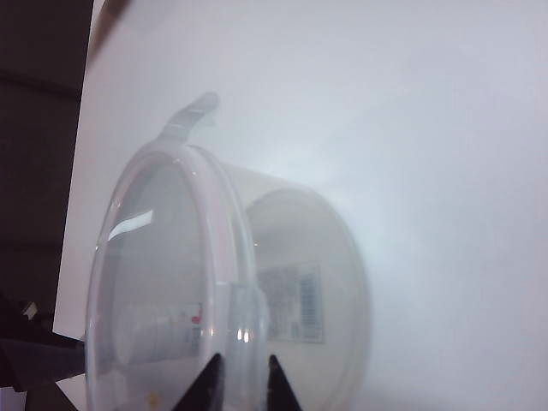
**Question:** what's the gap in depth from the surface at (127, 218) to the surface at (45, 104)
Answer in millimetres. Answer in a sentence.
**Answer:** It's 2402mm deeper.

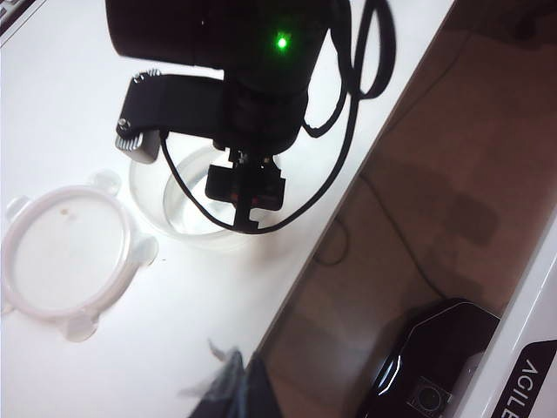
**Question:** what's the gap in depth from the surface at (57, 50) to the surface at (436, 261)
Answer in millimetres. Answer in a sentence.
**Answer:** It's 574mm deeper.

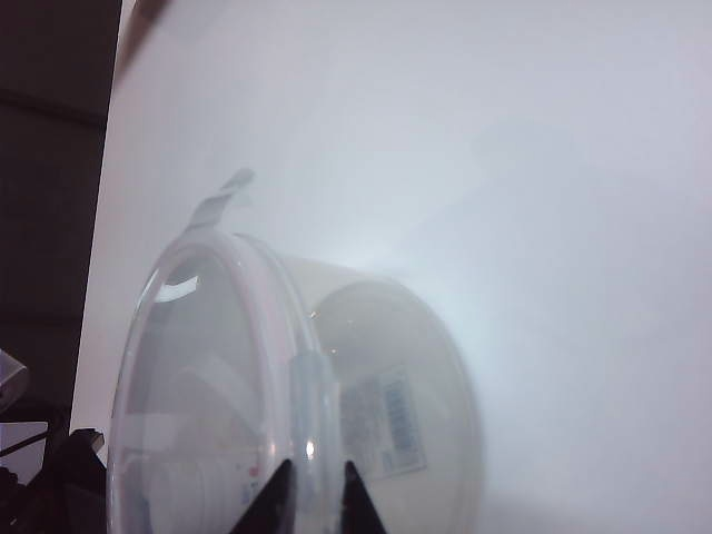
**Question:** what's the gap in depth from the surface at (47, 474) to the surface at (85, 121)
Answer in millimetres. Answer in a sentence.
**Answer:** It's 2422mm deeper.

